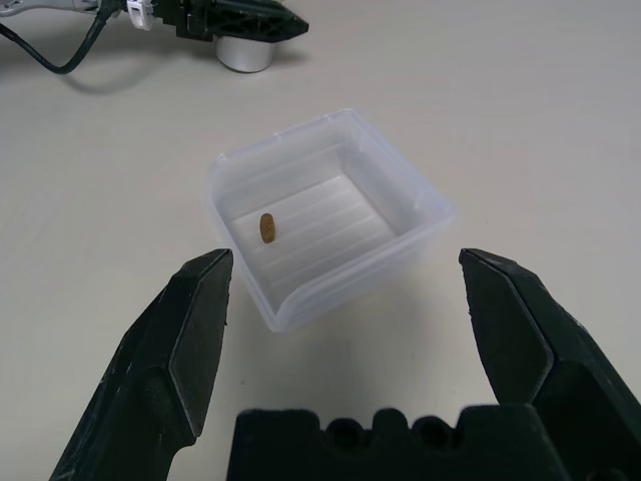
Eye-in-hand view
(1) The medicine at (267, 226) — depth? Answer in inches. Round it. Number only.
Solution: 10
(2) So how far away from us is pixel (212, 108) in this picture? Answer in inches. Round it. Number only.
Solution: 14
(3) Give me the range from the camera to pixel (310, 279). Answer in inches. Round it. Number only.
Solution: 9
